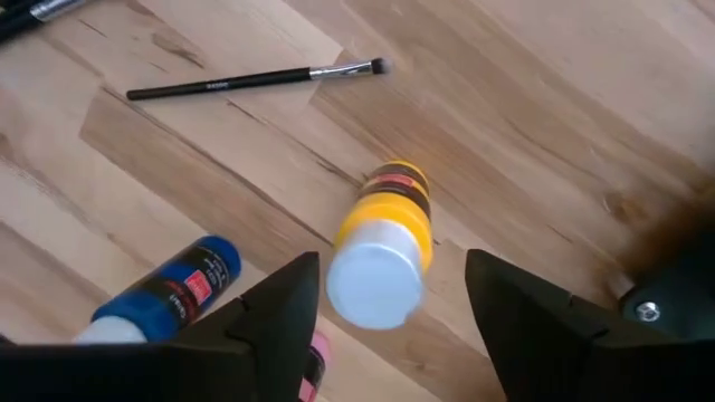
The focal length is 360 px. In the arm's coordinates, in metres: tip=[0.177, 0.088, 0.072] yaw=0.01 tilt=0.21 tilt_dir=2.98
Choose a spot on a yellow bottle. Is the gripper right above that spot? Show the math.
Yellow bottle: at (383, 242)
Going straight down, the gripper lands at: (398, 262)
Offset right in the image: about -0.003 m
Offset up in the image: about 0.010 m
Image right, in the arm's axes = (cos(yaw), sin(yaw)) = (cos(0.01), sin(0.01)) = (1.000, 0.010)
Image up, in the arm's axes = (-sin(yaw), cos(yaw)) = (-0.010, 1.000)
Move = offset right * image right + offset up * image up = -0.003 * (1.000, 0.010) + 0.010 * (-0.010, 1.000) = (-0.003, 0.010) m
Target = tip + move = (0.177, 0.088) + (-0.003, 0.010) = (0.174, 0.098) m
Length of the move = sqrt((-0.003)^2 + 0.010^2) = 0.010 m
Lined up (within 0.02 m)? 0.010 < 0.02, so yes
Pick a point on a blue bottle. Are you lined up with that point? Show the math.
Blue bottle: at (168, 293)
Going straight down, the gripper lands at: (398, 262)
Offset right in the image: about -0.104 m
Offset up in the image: about -0.039 m
Image right, in the arm's axes = (cos(yaw), sin(yaw)) = (cos(0.01), sin(0.01)) = (1.000, 0.010)
Image up, in the arm's axes = (-sin(yaw), cos(yaw)) = (-0.010, 1.000)
Move = offset right * image right + offset up * image up = -0.104 * (1.000, 0.010) + (-0.039) * (-0.010, 1.000) = (-0.104, -0.040) m
Target = tip + move = (0.177, 0.088) + (-0.104, -0.040) = (0.073, 0.048) m
Length of the move = sqrt((-0.104)^2 + (-0.040)^2) = 0.111 m
Lined up (within 0.02 m)? 0.111 >= 0.02, so no
